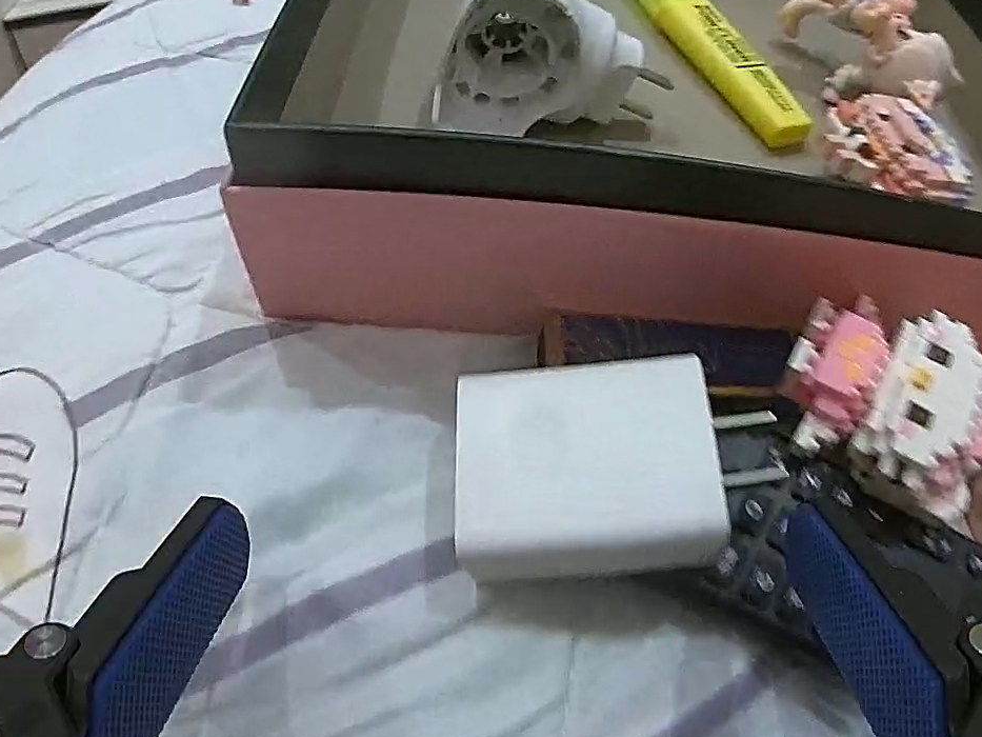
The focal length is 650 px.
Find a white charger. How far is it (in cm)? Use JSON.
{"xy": [587, 470], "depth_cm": 11.4}
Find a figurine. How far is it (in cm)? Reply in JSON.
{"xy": [833, 370], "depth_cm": 12.7}
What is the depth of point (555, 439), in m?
0.119
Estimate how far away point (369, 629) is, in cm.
11.5
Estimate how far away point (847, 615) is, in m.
0.081
